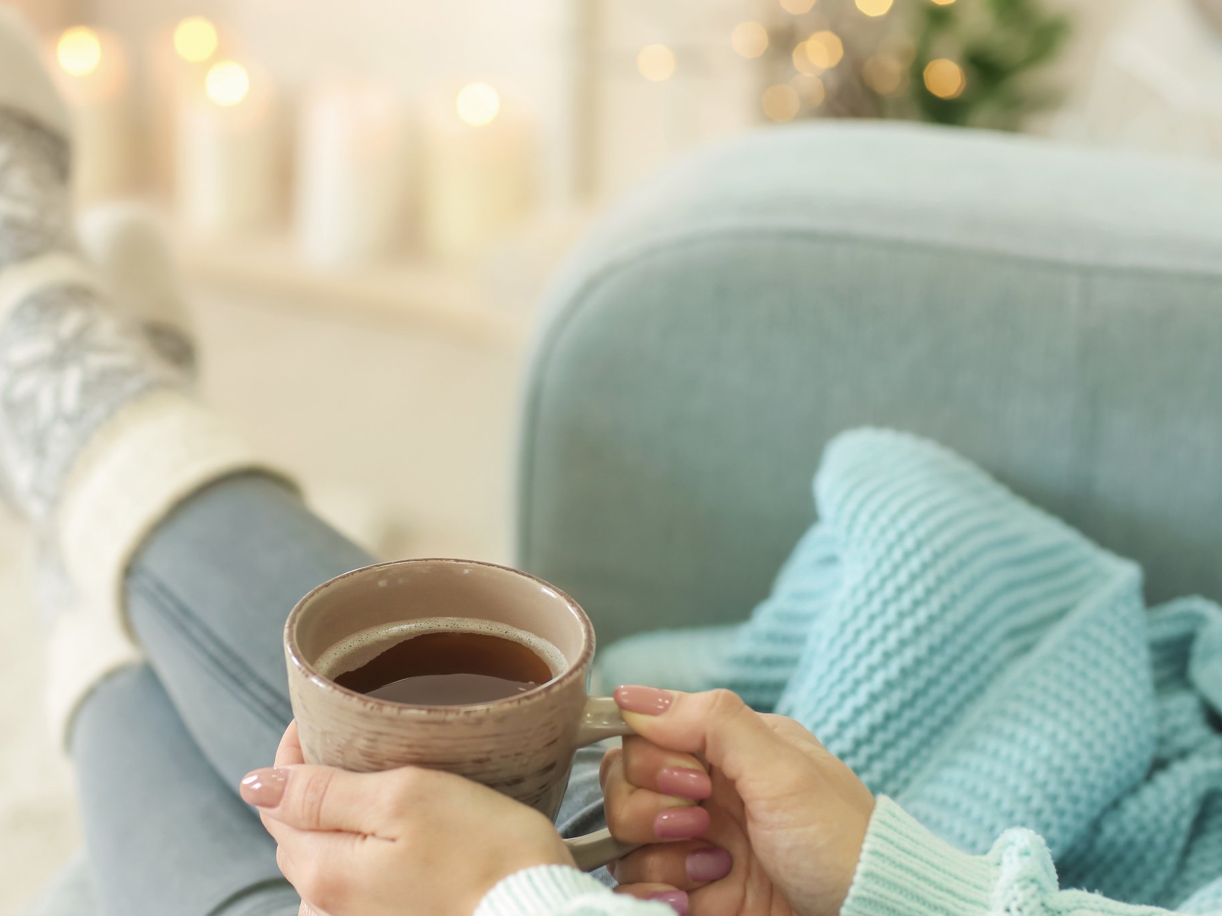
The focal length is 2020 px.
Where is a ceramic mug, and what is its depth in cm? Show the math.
Location: (452, 730)
Edges: (290, 619), (632, 730)
Size in pixels = sqrt((632 - 290)^2 + (730 - 619)^2) = 360 px
Actual size: about 10.9 cm
Depth = focal length * actual size / size in pixels = 2020 * 10.9 / 360 = 61.2 cm
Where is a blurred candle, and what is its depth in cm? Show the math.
Location: (350, 174)
Edges: (342, 263), (356, 83)
Size in pixels = sqrt((356 - 342)^2 + (263 - 83)^2) = 181 px
Actual size: about 15.3 cm
Depth = focal length * actual size / size in pixels = 2020 * 15.3 / 181 = 170.8 cm
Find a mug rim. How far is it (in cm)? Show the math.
Location: (439, 709)
Edges: (284, 641), (595, 644)
Size in pixels = sqrt((595 - 284)^2 + (644 - 641)^2) = 311 px
Actual size: about 9.3 cm
Depth = focal length * actual size / size in pixels = 2020 * 9.3 / 311 = 60.4 cm
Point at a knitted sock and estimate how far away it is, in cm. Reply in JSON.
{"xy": [29, 324], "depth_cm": 93.6}
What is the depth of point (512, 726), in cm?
59.9
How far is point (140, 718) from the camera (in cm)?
82.0
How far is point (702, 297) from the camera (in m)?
0.839
